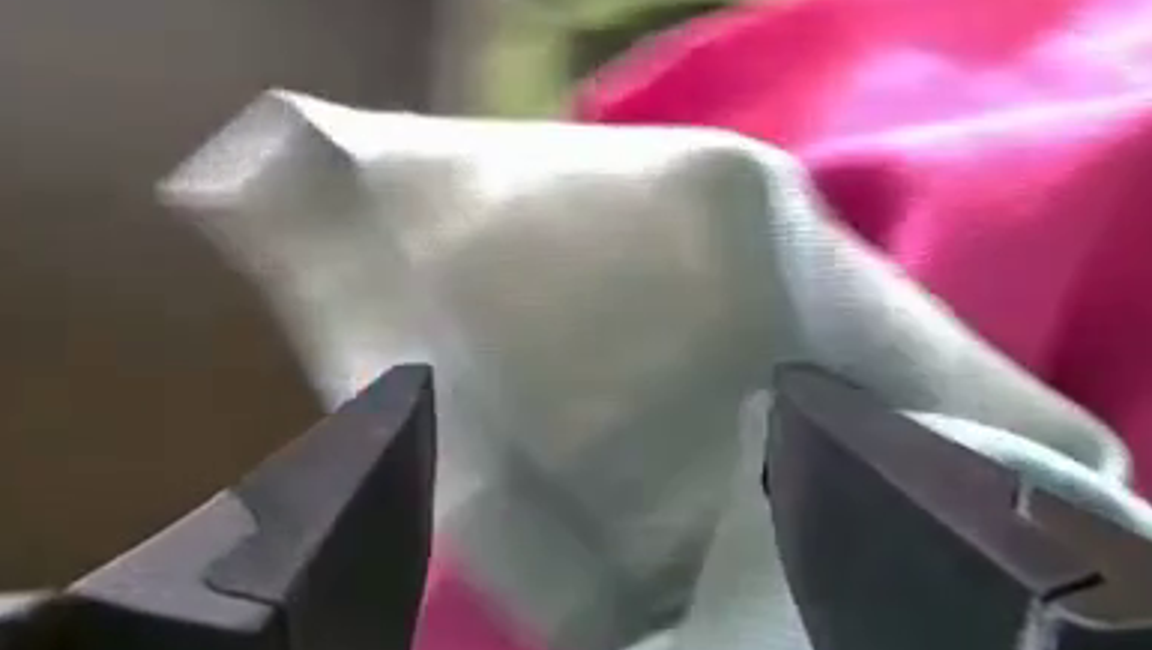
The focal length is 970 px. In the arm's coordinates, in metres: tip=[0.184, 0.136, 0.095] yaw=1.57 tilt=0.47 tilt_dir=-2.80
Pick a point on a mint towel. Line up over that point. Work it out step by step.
Mint towel: pixel (593, 342)
Where the gripper would land: (617, 388)
Offset right in the image ≈ -0.003 m
Offset up in the image ≈ 0.006 m
Image right, in the arm's axes = (cos(yaw), sin(yaw)) = (cos(1.57), sin(1.57)) = (0.001, 1.000)
Image up, in the arm's axes = (-sin(yaw), cos(yaw)) = (-1.000, 0.001)
Move = offset right × image right + offset up × image up = -0.003 × (0.001, 1.000) + 0.006 × (-1.000, 0.001) = (-0.006, -0.003) m
New position = tip + move = (0.184, 0.136) + (-0.006, -0.003) = (0.178, 0.133) m
Distance to move = √((-0.006)² + (-0.003)²) = 0.007 m
Already lined up (within 0.02 m)? 0.007 < 0.02, so yes
